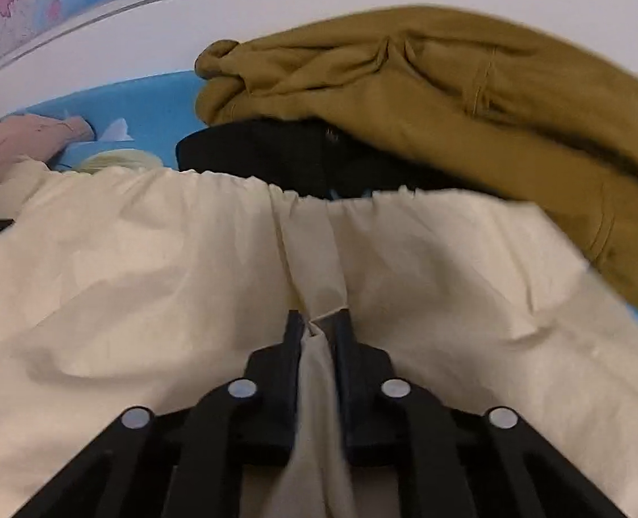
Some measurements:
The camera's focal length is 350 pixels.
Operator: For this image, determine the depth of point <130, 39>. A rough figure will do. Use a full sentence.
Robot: The distance from the camera to point <130, 39> is 31 cm.
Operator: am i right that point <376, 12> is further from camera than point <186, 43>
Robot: no
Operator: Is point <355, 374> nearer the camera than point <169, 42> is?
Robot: yes
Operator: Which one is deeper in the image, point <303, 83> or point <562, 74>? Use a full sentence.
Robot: Between point <562, 74> and point <303, 83>, the object deeper in the scene is point <303, 83>.
